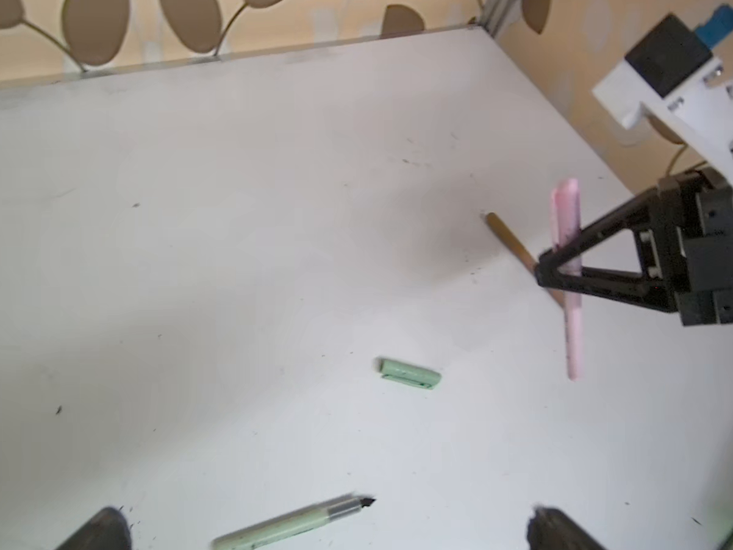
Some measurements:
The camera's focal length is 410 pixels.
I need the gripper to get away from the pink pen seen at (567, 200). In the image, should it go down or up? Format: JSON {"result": "down"}
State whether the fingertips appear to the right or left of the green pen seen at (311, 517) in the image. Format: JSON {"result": "right"}
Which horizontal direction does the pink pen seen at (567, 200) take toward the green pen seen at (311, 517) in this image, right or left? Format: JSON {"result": "left"}
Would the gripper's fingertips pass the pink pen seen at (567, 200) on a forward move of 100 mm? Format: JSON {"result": false}
